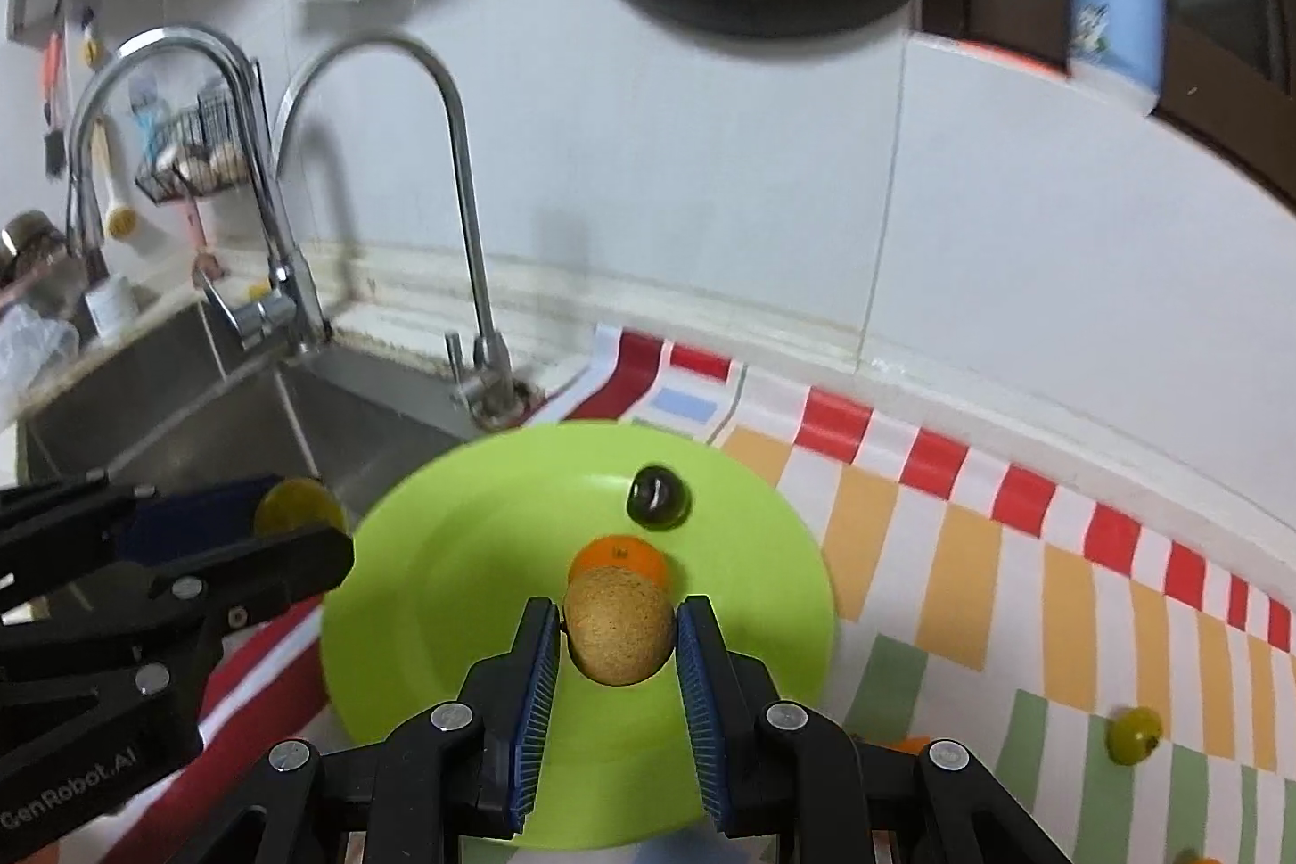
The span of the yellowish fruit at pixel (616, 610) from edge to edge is 2 cm.
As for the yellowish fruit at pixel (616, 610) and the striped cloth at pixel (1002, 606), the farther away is the striped cloth.
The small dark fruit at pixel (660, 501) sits 25 cm from the camera.
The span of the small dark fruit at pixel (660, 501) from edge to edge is 3 cm.
